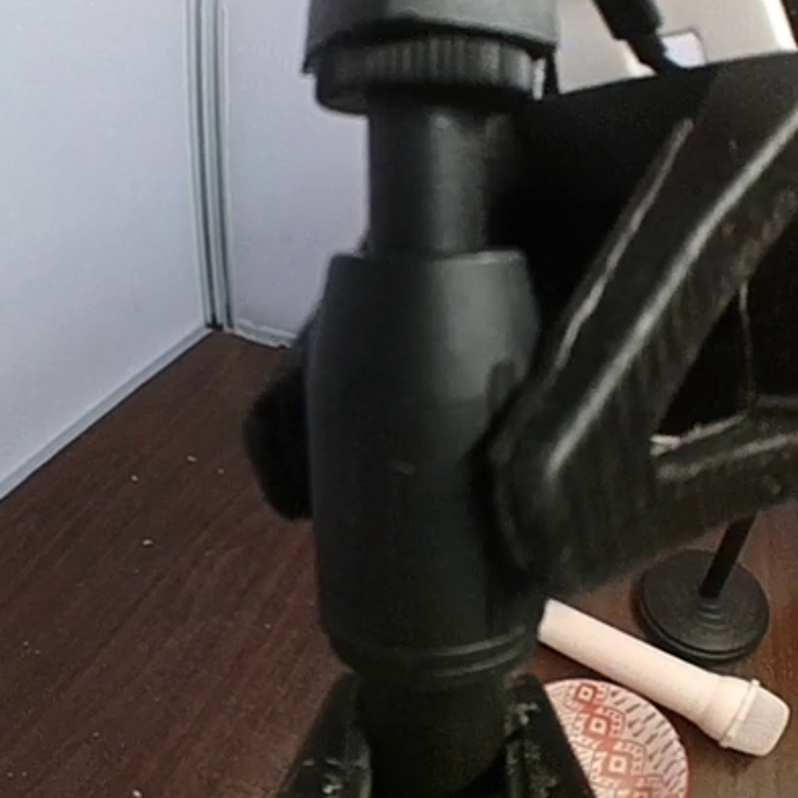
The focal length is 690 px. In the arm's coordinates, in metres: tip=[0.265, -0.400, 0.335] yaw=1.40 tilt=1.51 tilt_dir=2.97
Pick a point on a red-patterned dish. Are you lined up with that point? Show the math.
Red-patterned dish: pixel (625, 744)
Spot straight below the gripper: (436, 707)
Offset right in the image ≈ 0.128 m
Offset up in the image ≈ 0.153 m (measured parallel to the ground, though from here the point appears below the landing spot)
Image right, in the arm's axes = (cos(yaw), sin(yaw)) = (cos(1.40), sin(1.40)) = (0.170, 0.985)
Image up, in the arm's axes = (-sin(yaw), cos(yaw)) = (-0.985, 0.170)
Move = offset right × image right + offset up × image up = 0.128 × (0.170, 0.985) + 0.153 × (-0.985, 0.170) = (-0.129, 0.152) m
New position = tip + move = (0.265, -0.400) + (-0.129, 0.152) = (0.136, -0.248) m
Length of the move = √((-0.129)² + 0.152²) = 0.199 m
Lined up (within 0.02 m)? 0.199 ≥ 0.02, so no
